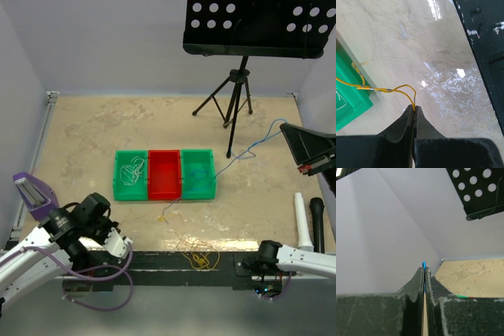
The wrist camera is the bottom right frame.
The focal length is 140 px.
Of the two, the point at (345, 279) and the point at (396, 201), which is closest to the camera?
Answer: the point at (345, 279)
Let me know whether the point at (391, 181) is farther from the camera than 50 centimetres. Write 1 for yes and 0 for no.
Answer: 1
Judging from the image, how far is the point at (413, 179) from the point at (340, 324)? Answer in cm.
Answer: 96.7 centimetres
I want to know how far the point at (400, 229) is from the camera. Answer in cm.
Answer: 105.1 centimetres
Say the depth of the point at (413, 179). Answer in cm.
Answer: 87.2 centimetres
